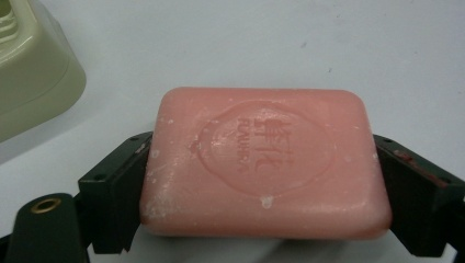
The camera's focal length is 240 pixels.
true length of the pink soap bar: 72mm
the pink soap bar width, estimated: 48mm
distance camera to the pink soap bar: 70mm
